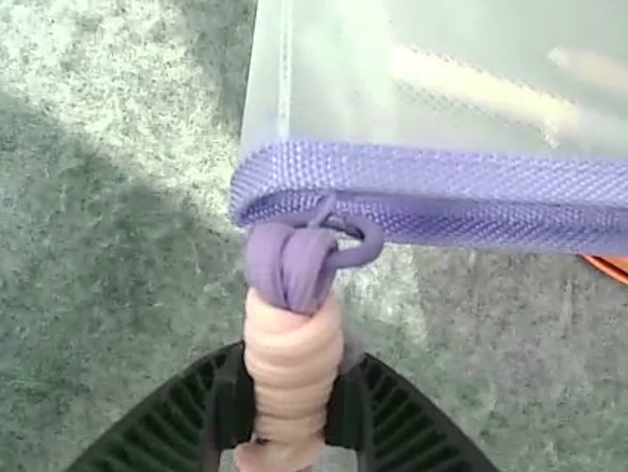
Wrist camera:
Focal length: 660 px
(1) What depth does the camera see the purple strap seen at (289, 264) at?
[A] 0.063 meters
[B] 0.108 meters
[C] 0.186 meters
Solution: B
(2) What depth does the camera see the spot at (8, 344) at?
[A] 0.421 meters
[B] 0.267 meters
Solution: B
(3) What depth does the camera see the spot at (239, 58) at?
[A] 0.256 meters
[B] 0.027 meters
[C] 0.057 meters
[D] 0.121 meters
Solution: A
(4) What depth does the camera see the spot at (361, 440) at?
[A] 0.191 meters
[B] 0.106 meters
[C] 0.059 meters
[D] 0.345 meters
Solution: B
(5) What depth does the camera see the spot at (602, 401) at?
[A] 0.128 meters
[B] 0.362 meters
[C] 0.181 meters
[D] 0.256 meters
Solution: D
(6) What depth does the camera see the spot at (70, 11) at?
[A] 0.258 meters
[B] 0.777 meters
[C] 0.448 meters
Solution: A
